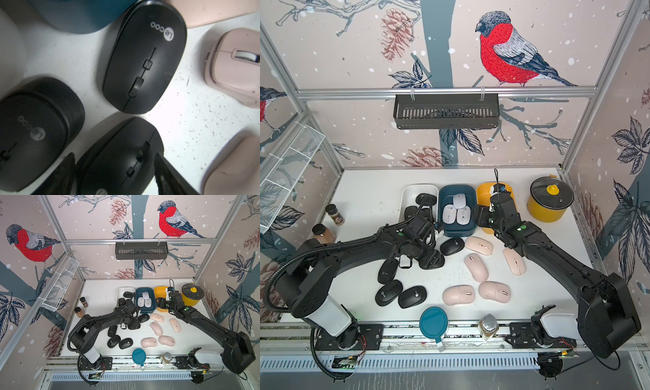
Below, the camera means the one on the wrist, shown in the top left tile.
Q: How far in front of the tool tip does the pink mice at <237, 67> sit along the gripper's pointing direction, ignoring sideways offset? I need it in cm.
A: Roughly 3.9 centimetres ahead of the tips.
Q: How far left/right must the TCP travel to sit in line with the pink mice at <237, 67>? I need it in cm.
A: Looks like 11.5 centimetres right.
Q: Up or down from the gripper's aim in the wrist cam: how far to the pink mice at <237, 67>? I need it in cm.
A: Roughly 6.4 centimetres up.
